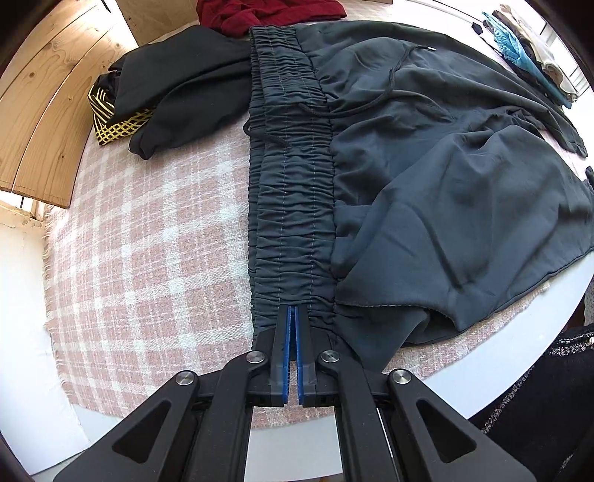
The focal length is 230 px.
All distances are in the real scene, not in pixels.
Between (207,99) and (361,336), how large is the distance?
0.673 feet

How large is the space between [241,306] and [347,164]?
11.3 centimetres

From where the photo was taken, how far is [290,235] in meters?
0.127

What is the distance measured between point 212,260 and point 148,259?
0.182ft

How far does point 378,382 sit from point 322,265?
0.071 meters

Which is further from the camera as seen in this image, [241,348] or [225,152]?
[225,152]

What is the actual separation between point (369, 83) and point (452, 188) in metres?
0.112

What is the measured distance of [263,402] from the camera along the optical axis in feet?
0.198

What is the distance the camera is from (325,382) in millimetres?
64

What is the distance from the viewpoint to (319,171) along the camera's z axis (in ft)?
0.450

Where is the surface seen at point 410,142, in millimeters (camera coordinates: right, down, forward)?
(87, -81, 138)

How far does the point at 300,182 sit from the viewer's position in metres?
0.133

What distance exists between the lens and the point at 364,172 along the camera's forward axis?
0.132m

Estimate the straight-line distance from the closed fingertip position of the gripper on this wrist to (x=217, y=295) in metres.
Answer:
0.050

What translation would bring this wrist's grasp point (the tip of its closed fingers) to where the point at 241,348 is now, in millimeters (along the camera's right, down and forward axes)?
(-32, 26, 1)

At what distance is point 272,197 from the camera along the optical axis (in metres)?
0.133

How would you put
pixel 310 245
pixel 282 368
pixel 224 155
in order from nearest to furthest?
pixel 282 368 < pixel 310 245 < pixel 224 155

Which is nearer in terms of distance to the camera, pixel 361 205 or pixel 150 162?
pixel 361 205

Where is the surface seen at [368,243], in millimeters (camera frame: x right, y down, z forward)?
(39, -4, 113)

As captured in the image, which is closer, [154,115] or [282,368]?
[282,368]

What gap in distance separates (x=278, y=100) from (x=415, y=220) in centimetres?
12.6

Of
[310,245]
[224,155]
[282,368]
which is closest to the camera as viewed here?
[282,368]

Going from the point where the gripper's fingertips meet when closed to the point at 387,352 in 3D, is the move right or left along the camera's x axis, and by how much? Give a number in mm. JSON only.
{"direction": "right", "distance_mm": 49}

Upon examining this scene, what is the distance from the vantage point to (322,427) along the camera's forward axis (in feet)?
0.373

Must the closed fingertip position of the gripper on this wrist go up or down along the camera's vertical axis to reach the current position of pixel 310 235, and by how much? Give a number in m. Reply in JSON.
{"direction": "up", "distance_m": 0.044}

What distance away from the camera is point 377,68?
15.1cm

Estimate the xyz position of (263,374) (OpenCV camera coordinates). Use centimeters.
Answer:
(-1.0, 4.1, 6.8)
